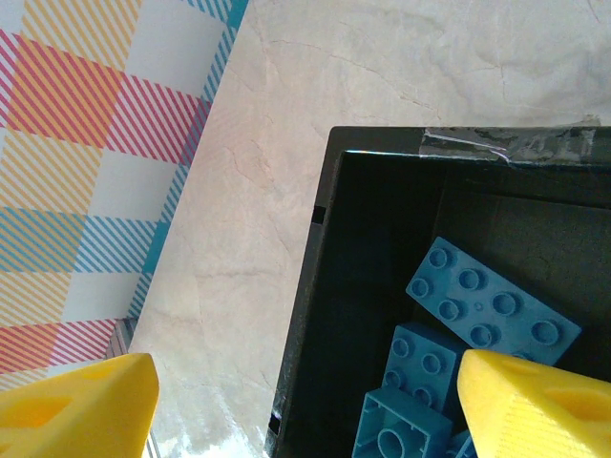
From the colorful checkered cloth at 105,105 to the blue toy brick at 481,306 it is 40.8 centimeters.
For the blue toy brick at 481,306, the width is 3.0 centimeters.
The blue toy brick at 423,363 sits 16.4 centimeters from the camera.
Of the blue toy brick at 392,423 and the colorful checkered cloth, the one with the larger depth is the colorful checkered cloth.
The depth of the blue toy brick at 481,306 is 15.3 centimeters.
